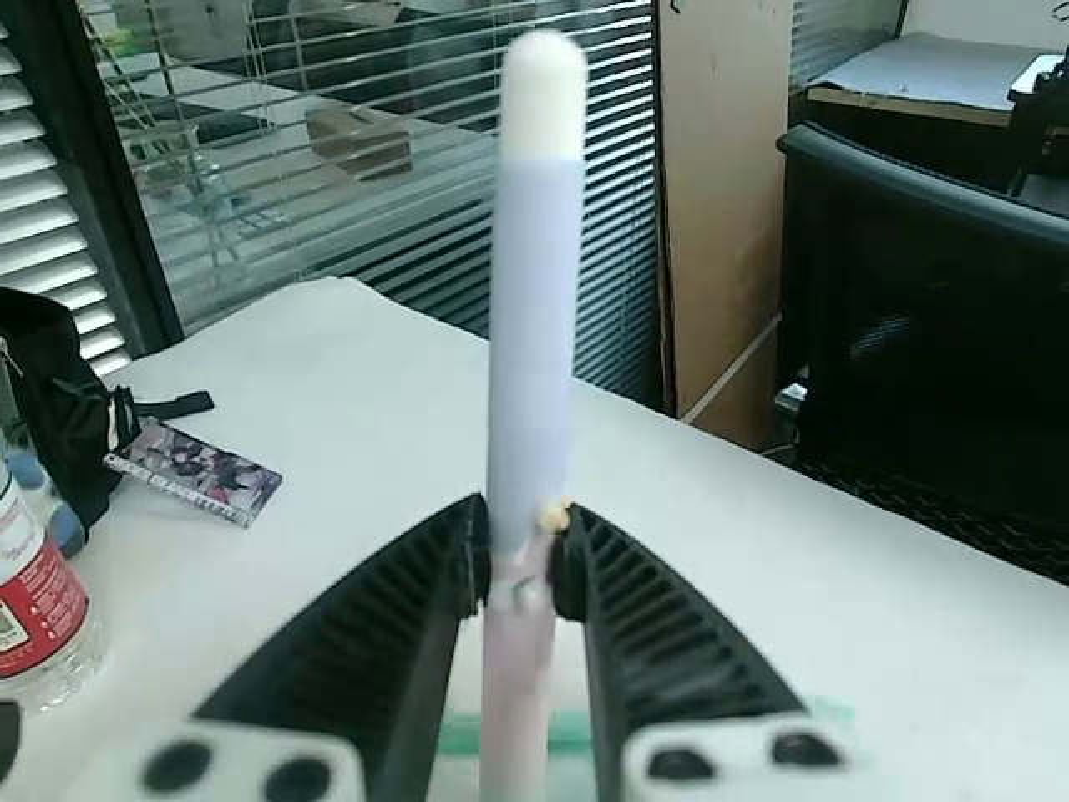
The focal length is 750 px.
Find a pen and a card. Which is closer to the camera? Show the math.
Pen: at (535, 269), depth ≈ 11.7 cm
Card: at (192, 470), depth ≈ 49.7 cm
Compare the depths: 11.7 < 49.7
Closer to the camera: pen
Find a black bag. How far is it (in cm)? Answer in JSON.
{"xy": [42, 403], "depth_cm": 42.3}
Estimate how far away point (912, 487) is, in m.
0.623
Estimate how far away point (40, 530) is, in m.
0.360
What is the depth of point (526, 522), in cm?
12.9
